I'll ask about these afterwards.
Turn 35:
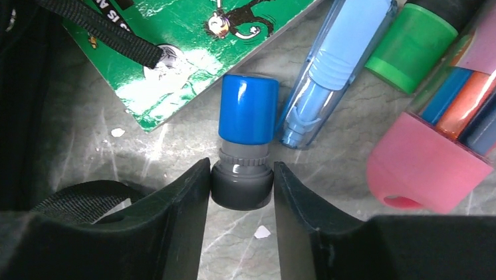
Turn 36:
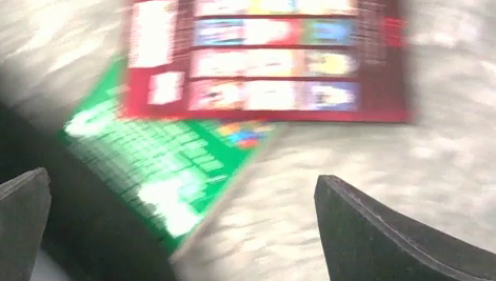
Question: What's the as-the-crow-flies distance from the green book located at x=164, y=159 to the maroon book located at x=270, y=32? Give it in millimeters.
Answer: The real-world distance between the green book located at x=164, y=159 and the maroon book located at x=270, y=32 is approximately 116 mm.

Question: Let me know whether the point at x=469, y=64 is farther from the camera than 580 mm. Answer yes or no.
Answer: no

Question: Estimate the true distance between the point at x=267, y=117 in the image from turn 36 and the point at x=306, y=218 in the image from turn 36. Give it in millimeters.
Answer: The actual distance between the point at x=267, y=117 in the image from turn 36 and the point at x=306, y=218 in the image from turn 36 is close to 76 mm.

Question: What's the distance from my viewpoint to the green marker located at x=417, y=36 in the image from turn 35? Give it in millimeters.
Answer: In camera coordinates, the green marker located at x=417, y=36 in the image from turn 35 has a depth of 123 mm.

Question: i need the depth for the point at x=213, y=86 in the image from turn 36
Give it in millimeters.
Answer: The range from the camera to the point at x=213, y=86 in the image from turn 36 is 318 mm.

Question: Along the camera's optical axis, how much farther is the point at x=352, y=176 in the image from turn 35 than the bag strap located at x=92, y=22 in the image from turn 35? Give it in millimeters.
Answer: The point at x=352, y=176 in the image from turn 35 sits deeper in the scene than the bag strap located at x=92, y=22 in the image from turn 35, by 50 mm.

